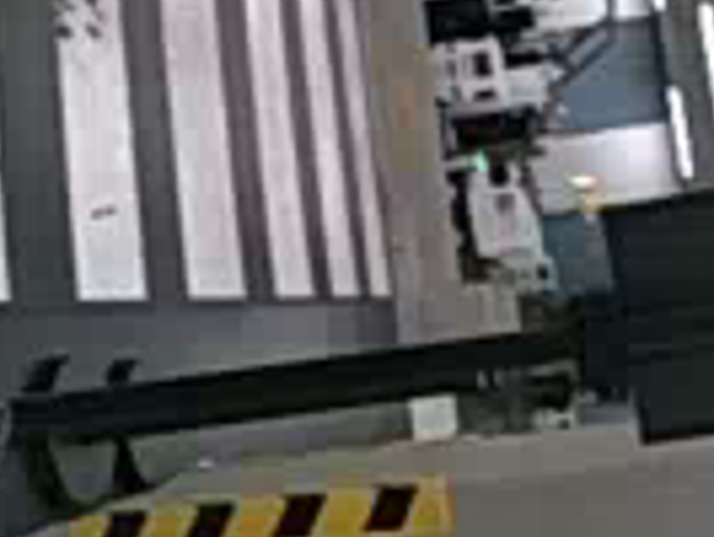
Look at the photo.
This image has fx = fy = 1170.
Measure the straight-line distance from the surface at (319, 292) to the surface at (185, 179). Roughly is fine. 154 cm
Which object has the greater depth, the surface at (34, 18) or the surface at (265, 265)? The surface at (265, 265)
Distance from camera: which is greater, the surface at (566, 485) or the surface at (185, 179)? The surface at (185, 179)
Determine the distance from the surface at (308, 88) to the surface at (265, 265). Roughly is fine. 131 cm
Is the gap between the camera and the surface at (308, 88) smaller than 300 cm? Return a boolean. False
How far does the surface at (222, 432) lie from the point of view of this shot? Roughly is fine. 349 cm
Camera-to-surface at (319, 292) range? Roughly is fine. 494 cm
